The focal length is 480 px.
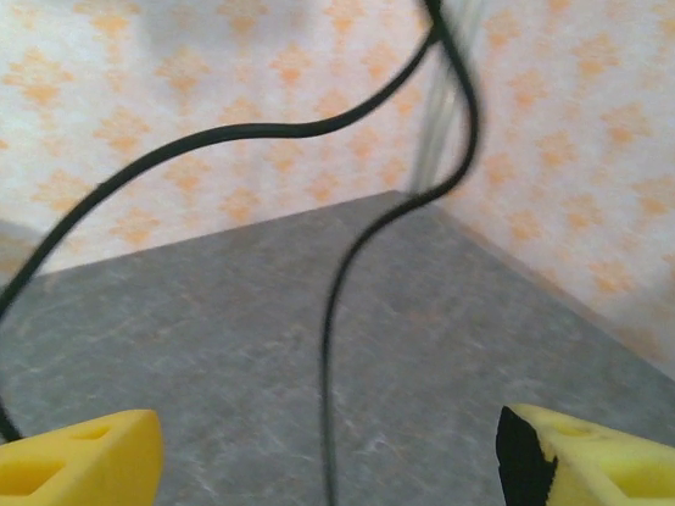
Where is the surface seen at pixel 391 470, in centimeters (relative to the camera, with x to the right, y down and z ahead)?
(4.6, 18.6, 41.1)

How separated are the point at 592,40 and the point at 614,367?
39.1 centimetres

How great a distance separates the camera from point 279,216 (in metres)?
0.72

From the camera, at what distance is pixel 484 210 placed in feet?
2.59

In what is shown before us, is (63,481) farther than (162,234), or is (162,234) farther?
(162,234)

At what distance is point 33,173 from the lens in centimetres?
48.8

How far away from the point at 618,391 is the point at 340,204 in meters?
0.46

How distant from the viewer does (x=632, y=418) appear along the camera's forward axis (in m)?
0.50

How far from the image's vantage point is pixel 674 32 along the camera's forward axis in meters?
0.52

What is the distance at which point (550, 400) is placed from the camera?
1.644ft

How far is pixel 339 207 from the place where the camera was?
76.8 cm

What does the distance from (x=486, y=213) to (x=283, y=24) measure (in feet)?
1.41

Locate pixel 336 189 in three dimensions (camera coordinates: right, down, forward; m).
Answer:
(-0.001, -0.101, 0.766)

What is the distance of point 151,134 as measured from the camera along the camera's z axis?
54.3 cm

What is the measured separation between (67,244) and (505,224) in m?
0.62

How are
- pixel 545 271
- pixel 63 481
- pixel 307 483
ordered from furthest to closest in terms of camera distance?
pixel 545 271
pixel 307 483
pixel 63 481

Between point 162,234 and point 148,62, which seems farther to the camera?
point 162,234
